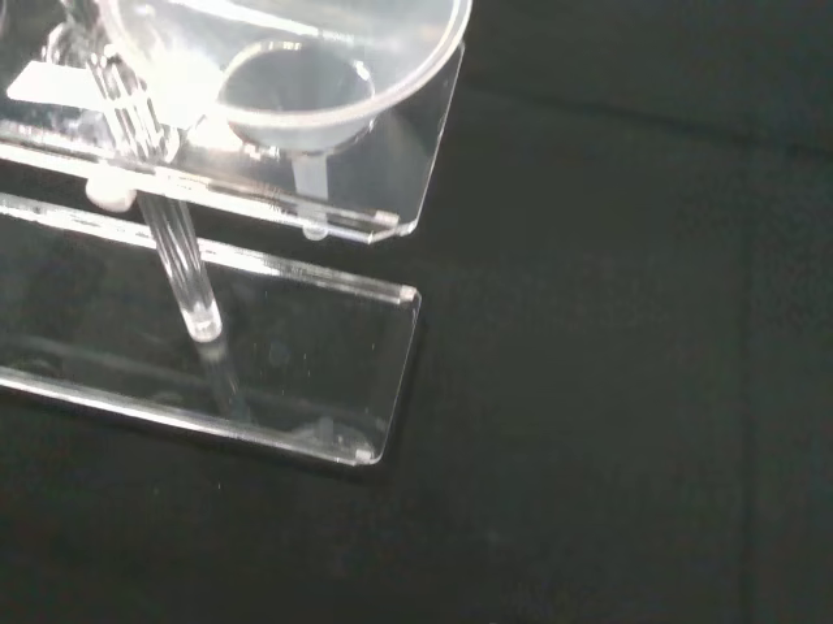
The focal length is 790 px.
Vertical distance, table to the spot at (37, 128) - 182 millimeters
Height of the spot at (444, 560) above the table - 0 millimeters
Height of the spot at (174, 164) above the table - 181 millimeters
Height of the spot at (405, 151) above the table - 185 millimeters
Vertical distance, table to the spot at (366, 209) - 184 millimeters
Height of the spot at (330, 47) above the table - 198 millimeters
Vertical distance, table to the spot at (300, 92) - 198 millimeters
